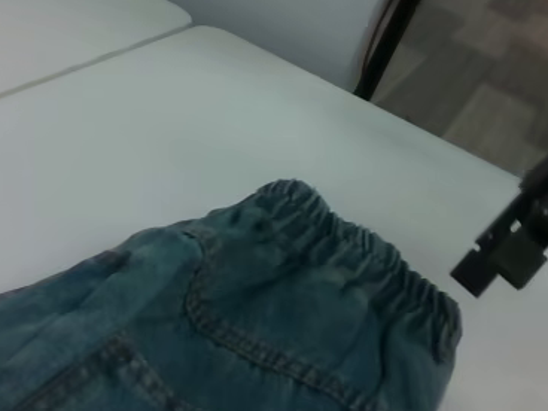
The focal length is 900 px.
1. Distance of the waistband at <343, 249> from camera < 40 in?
yes
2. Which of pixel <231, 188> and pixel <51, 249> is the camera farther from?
Pixel <231, 188> is further.
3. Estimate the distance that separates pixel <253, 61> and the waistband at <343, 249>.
I'd say 12.7 in.
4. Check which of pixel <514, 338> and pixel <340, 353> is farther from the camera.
Probably pixel <514, 338>.
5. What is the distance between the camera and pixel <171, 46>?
Its depth is about 29.7 in.
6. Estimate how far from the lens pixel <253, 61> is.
It's roughly 31.2 in from the lens.
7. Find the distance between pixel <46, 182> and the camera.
Approximately 20.1 in.
